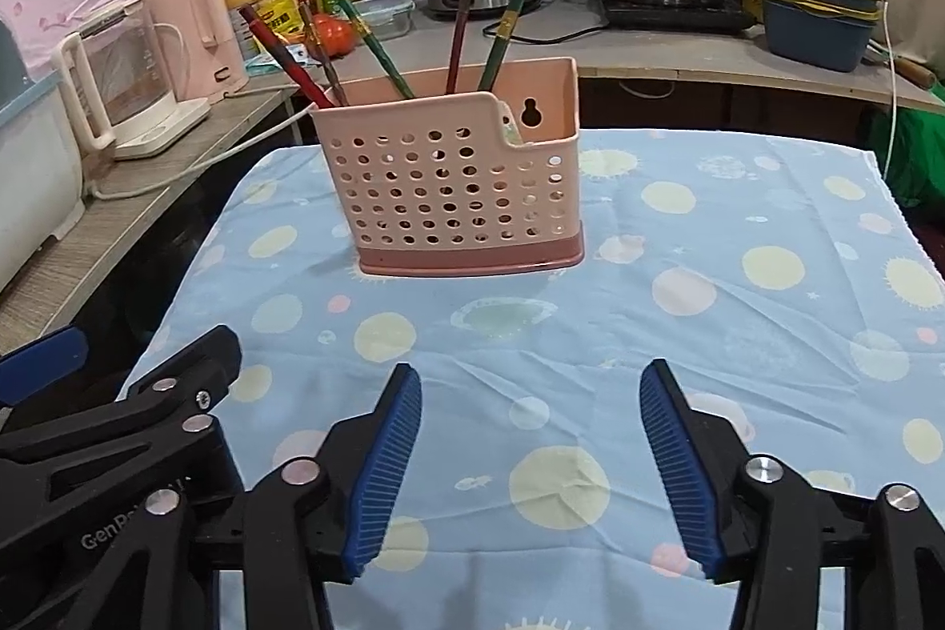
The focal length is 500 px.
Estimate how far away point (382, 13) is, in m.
0.84
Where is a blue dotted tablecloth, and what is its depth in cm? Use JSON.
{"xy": [728, 315], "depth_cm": 32.7}
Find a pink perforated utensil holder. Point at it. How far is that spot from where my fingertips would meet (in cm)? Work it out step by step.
Where the fingertips would meet: at (534, 389), depth ≈ 12.9 cm
Pink perforated utensil holder: at (460, 187), depth ≈ 34.1 cm
Forward = object depth - fingertip depth = 34.1 - 12.9 = 21.2 cm
Right of the fingertips ≈ -5.0 cm
Down from the fingertips ≈ -8.1 cm
Straight-line distance = √(forward² + right² + down²) = √(21.2² + (-5.0)² + (-8.1)²) = 23.2 cm
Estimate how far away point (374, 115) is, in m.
0.31
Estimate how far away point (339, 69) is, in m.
0.77
